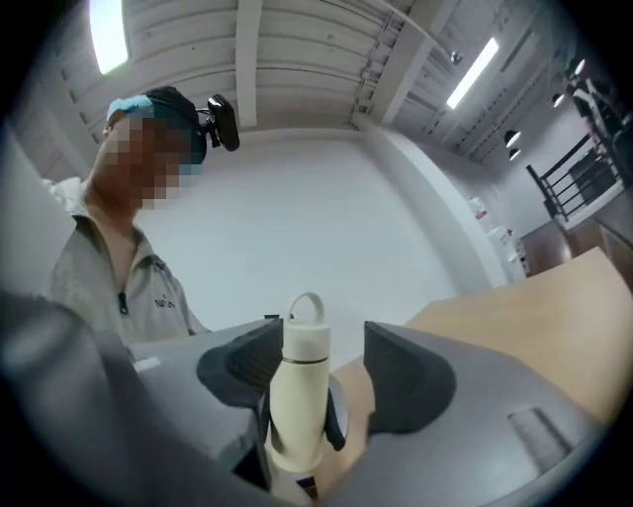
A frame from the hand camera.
**Question:** How far does the camera sit from point (323, 259) (metres)?
**Answer:** 0.865

**Question:** does point (378, 162) sit further than 3 meters away from the lens
**Answer:** no

**Question:** At what distance from the camera does point (302, 289) appear (metres)?
**Answer:** 0.773

**Question:** What depth does the camera see point (220, 320) at (metres)?
**Answer:** 0.632

**Question:** Distance from camera to point (376, 120): does it exceed 0.8 meters?
**Answer:** yes

**Question:** Give the depth of point (205, 168) relative to the camera. In metres, please.
**Answer:** 0.966

